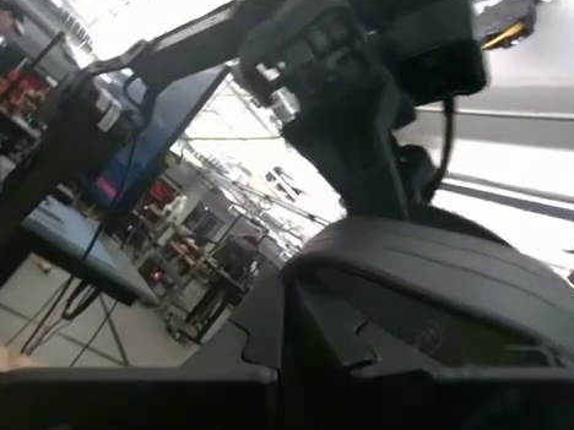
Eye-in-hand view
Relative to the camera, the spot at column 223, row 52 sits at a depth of 38 centimeters.
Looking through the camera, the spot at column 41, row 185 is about 42 centimeters away.
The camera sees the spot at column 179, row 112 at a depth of 90 centimeters.
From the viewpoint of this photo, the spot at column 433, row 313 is 10 centimeters away.
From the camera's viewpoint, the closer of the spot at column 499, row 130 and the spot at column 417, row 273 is the spot at column 417, row 273.
